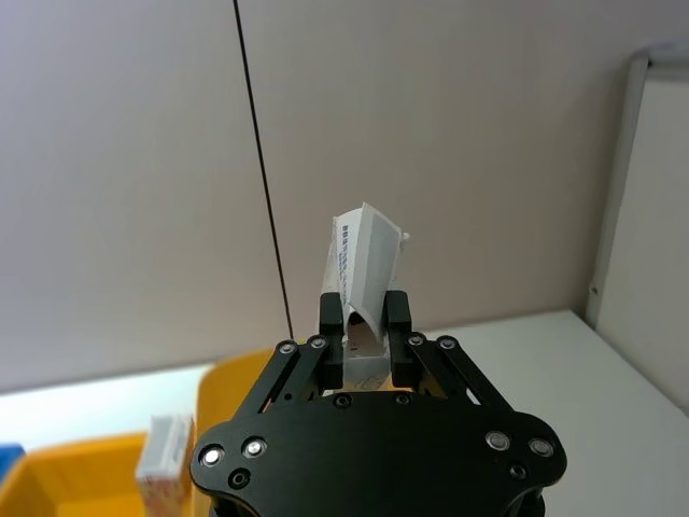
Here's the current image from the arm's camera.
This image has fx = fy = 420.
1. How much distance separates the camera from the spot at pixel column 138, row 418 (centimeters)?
From the lens, the spot at pixel column 138, row 418 is about 50.0 centimeters away.
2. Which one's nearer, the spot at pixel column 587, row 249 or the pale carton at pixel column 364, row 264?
Of the spot at pixel column 587, row 249 and the pale carton at pixel column 364, row 264, the lower depth value goes to the pale carton at pixel column 364, row 264.
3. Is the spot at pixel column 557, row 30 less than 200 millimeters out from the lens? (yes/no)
No.
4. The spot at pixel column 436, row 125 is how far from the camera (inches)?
Along the camera's viewing axis, the spot at pixel column 436, row 125 is 17.6 inches out.
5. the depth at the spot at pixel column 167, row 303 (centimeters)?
From the viewpoint of this photo, the spot at pixel column 167, row 303 is 52.3 centimeters away.
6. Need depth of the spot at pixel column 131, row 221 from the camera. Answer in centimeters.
Measured from the camera, the spot at pixel column 131, row 221 is 46.5 centimeters away.
